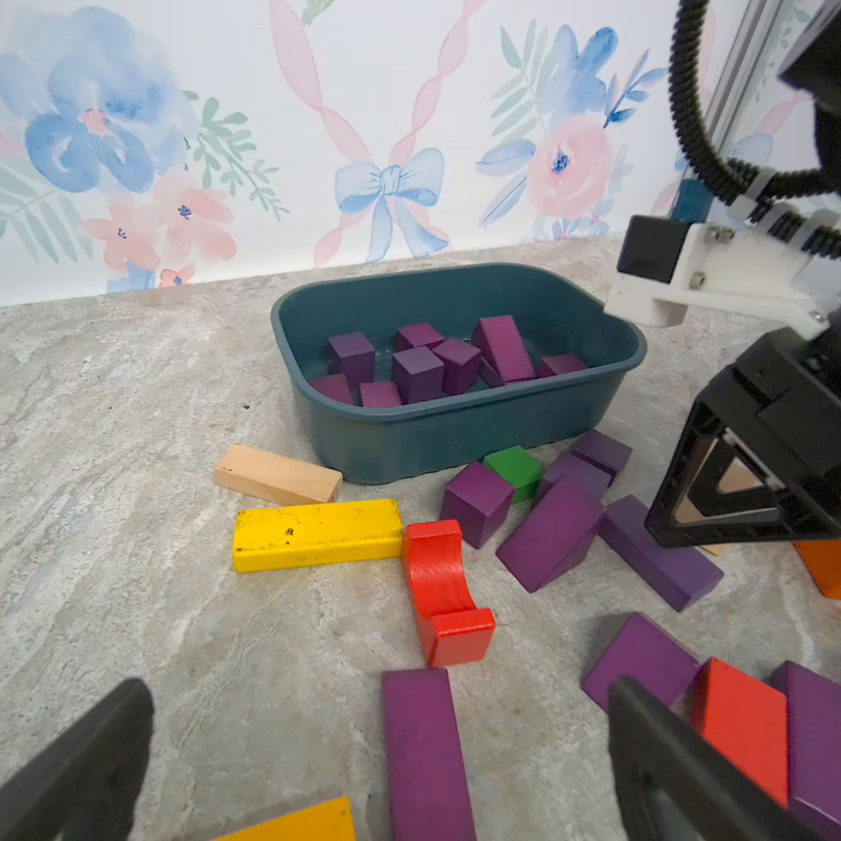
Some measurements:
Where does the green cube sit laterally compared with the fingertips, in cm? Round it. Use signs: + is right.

+8

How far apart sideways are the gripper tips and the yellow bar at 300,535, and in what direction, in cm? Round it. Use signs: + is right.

-4

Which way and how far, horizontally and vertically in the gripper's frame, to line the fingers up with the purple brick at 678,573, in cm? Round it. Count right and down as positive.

[+15, +8]

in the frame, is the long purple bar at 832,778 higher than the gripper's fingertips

no

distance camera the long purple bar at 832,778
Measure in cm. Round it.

18

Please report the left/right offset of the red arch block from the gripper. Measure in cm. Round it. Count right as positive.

+3

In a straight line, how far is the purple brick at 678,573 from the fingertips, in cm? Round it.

21

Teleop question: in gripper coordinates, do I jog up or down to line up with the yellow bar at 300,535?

down

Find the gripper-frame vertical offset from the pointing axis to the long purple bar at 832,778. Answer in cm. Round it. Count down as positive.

+10

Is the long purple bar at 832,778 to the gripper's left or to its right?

right

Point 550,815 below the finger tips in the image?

yes

